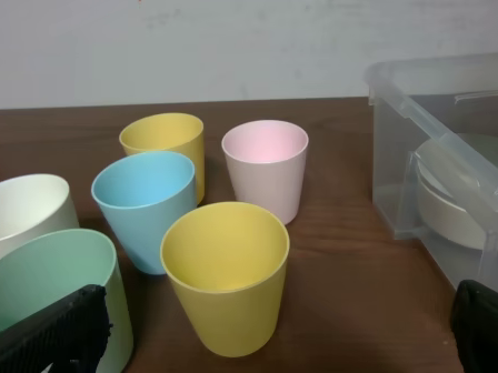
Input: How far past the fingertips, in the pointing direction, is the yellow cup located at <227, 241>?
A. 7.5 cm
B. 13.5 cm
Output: B.
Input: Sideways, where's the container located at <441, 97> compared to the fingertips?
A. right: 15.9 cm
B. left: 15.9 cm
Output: A.
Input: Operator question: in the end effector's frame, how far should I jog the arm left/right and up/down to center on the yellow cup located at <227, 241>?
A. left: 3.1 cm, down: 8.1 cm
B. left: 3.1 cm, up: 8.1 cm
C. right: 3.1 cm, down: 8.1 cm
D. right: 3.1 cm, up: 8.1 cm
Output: A.
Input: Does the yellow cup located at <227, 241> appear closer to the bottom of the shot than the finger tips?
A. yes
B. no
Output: B.
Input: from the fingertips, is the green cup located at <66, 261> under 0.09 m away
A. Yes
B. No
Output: B.
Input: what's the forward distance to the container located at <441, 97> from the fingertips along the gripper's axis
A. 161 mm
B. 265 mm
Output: B.
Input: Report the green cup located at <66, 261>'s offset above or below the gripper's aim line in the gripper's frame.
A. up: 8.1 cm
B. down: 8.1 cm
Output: B.
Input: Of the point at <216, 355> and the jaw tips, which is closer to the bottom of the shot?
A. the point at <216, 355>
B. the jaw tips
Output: A.
